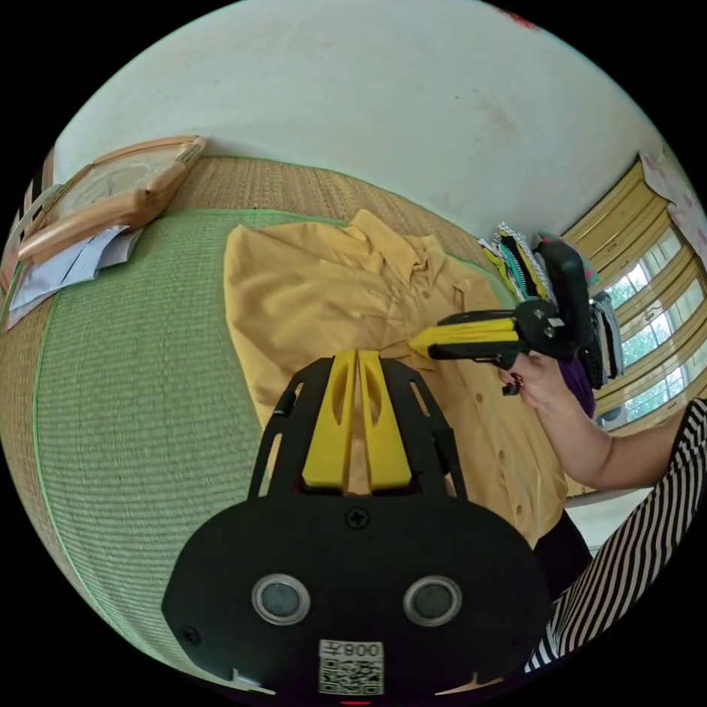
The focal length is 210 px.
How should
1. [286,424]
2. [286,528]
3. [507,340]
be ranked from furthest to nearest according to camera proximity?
[507,340], [286,424], [286,528]

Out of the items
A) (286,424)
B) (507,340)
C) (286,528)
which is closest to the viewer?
(286,528)

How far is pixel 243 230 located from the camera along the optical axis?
236 mm

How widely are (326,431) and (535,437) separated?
55.1 cm

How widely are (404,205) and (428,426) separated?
0.734 meters

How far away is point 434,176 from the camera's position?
1.859 ft

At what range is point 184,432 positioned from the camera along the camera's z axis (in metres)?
0.152

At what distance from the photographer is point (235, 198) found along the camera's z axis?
0.962ft

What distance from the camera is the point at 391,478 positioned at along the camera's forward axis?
0.060m

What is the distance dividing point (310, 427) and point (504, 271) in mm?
1044

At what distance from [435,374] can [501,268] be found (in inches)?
32.47

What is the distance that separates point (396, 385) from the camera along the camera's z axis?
0.318 ft

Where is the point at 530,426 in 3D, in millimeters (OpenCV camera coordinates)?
(412, 167, 366)

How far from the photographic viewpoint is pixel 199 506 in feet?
0.423

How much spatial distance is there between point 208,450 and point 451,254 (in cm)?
71.1

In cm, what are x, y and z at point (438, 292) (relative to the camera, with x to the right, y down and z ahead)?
(17.3, -12.4, 39.8)

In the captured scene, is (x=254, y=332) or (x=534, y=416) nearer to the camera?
(x=254, y=332)

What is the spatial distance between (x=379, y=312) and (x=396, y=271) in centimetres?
10.9

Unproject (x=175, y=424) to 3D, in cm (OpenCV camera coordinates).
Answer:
(-16.9, 6.6, 15.0)

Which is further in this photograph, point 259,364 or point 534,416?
point 534,416

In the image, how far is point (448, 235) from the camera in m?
0.645

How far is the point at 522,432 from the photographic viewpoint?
344mm

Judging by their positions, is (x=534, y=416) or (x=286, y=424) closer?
(x=286, y=424)
